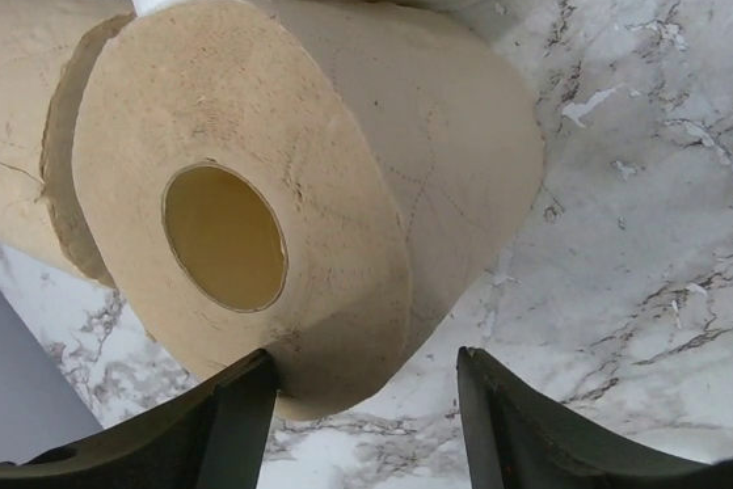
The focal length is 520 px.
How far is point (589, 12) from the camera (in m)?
0.163
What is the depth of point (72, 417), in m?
0.491
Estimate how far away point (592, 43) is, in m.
0.167
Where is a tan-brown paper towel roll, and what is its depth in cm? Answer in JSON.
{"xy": [302, 171], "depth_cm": 11.0}
